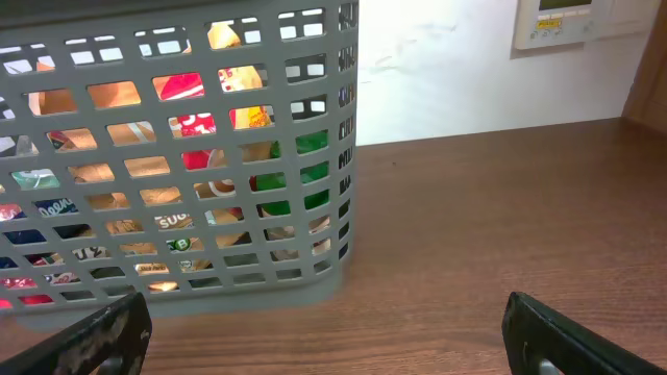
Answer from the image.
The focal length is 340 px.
From the lens, the surface at (498,277) is about 12 inches away.
The Euclidean distance from the surface at (631,91) to the surface at (151,84) measures 29 inches.
Seen from the camera, the surface at (134,18) lies at a depth of 6 inches.
The surface at (191,185) sits 9 inches from the camera.
The surface at (631,91) is at a depth of 23 inches.
The distance from the camera to the surface at (59,101) is 8 inches.
When the surface at (392,314) and the surface at (151,84) are compared by distance to the camera, the closer is the surface at (151,84).
The segment joining the surface at (59,101) and the surface at (498,277) has a length of 14 inches.
